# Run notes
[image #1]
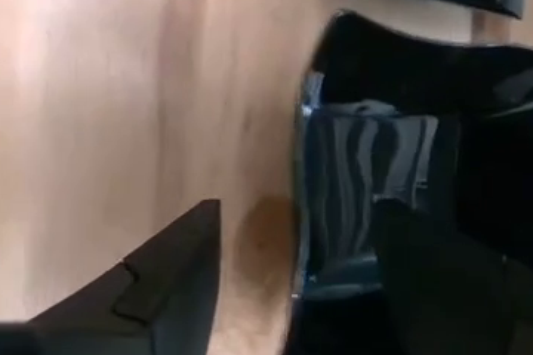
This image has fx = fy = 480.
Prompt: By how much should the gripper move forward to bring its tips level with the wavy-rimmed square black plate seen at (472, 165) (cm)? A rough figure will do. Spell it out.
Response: three centimetres

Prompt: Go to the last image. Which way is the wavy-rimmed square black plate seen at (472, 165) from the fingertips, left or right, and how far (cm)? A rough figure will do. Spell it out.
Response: five centimetres right

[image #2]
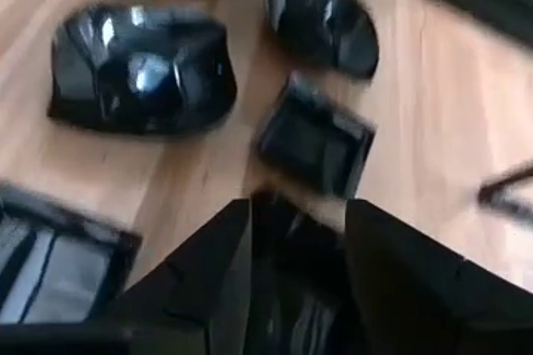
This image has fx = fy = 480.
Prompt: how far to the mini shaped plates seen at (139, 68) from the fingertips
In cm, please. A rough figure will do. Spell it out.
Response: fourteen centimetres

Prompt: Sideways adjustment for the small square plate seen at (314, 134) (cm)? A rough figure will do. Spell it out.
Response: two centimetres right

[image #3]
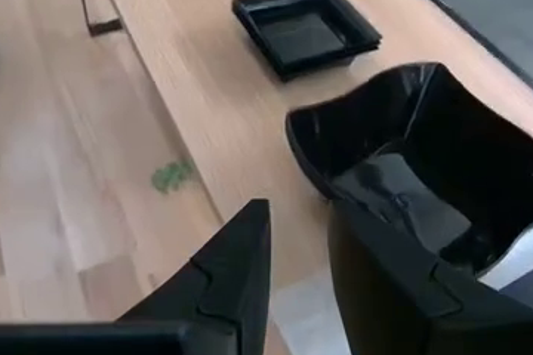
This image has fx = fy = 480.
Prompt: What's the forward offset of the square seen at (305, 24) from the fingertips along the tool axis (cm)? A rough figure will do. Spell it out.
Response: eighteen centimetres

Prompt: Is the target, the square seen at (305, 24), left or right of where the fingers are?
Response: right

